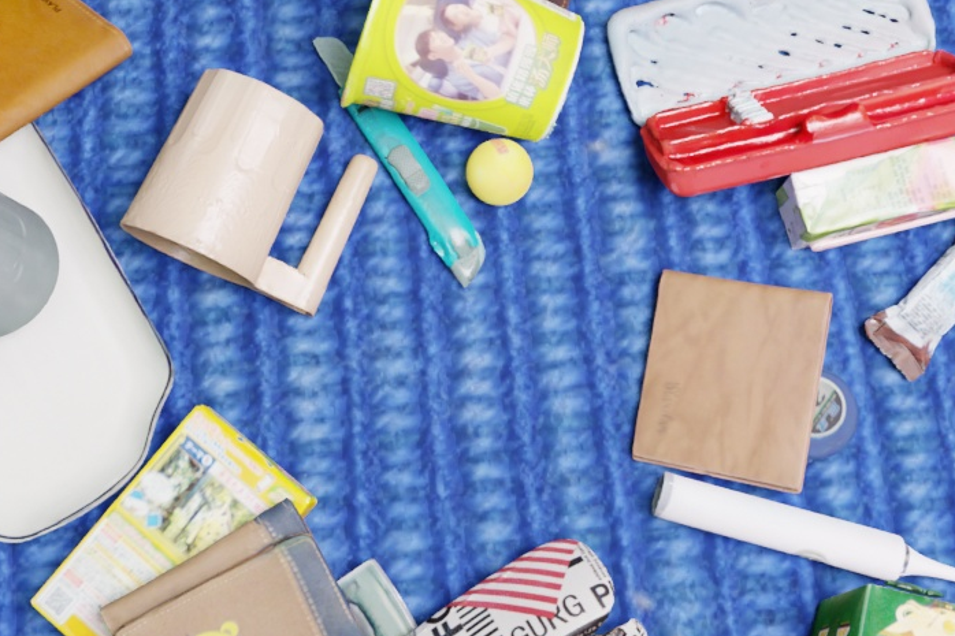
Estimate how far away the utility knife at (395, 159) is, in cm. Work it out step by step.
Edges: (326, 36), (475, 277)
Actual size parallel to the image plane ≈ 17.5 cm
Size in the image = √((475 - 326)² + (277 - 36)²) = 283 px
Focal length ≈ 1260 px
Distance = focal length · actual size / size in the image = 1260 · 17.5 / 283 = 77.9 cm
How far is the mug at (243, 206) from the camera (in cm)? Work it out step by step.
Edges: (164, 144), (351, 232)
Actual size parallel to the image plane ≈ 12.2 cm
Size in the image = √((351 - 164)² + (232 - 144)²) = 207 px
Distance = focal length · actual size / size in the image = 1260 · 12.2 / 207 = 74.3 cm
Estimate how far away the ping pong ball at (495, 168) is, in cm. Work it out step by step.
Edges: (464, 172), (534, 172)
Actual size parallel to the image plane ≈ 4.2 cm
Size in the image = 534 - 464 = 70 px
Distance = focal length · actual size / size in the image = 1260 · 4.2 / 70 = 75.6 cm
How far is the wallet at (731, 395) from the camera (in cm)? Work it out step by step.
Edges: (749, 281), (716, 478)
Actual size parallel to the image plane ≈ 11.5 cm
Size in the image = √((749 - 716)² + (478 - 281)²) = 200 px
Distance = focal length · actual size / size in the image = 1260 · 11.5 / 200 = 72.5 cm
